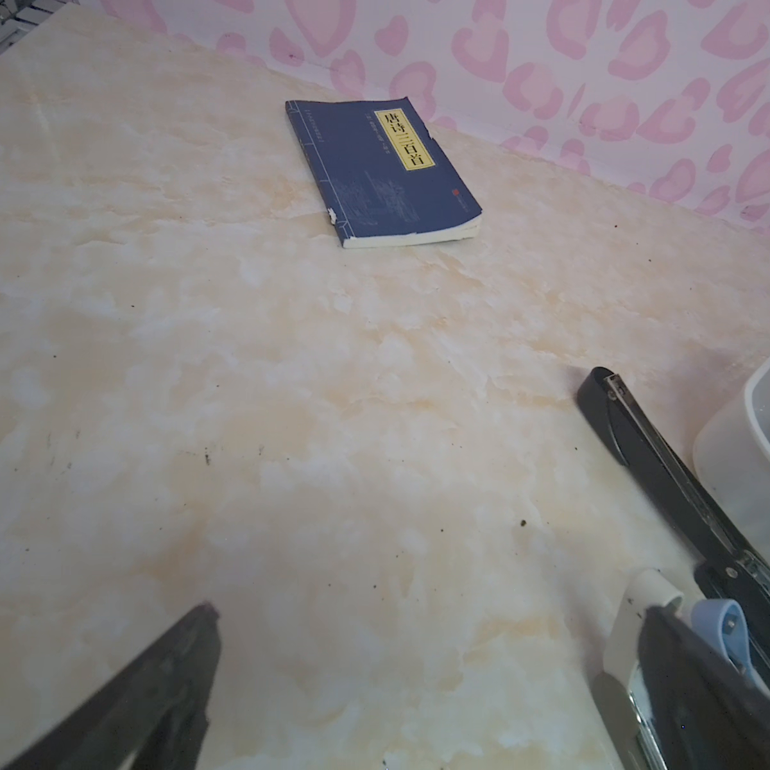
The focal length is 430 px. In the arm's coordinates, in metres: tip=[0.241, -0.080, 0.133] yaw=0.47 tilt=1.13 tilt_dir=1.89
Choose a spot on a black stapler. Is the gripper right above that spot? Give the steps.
Black stapler: at (645, 441)
Going straight down, the gripper lands at: (332, 683)
Gap right in the image ≈ 0.192 m
Gap up in the image ≈ 0.128 m
Image right, in the arm's axes = (cos(yaw), sin(yaw)) = (cos(0.47), sin(0.47)) = (0.892, 0.453)
Image up, in the arm's axes = (-sin(yaw), cos(yaw)) = (-0.453, 0.892)
Move = gap right × image right + gap up × image up = 0.192 × (0.892, 0.453) + 0.128 × (-0.453, 0.892) = (0.113, 0.201) m
New position = tip + move = (0.241, -0.080) + (0.113, 0.201) = (0.354, 0.121) m
Distance to move = √(0.113² + 0.201²) = 0.231 m
Lined up (within 0.02 m)? 0.231 ≥ 0.02, so no
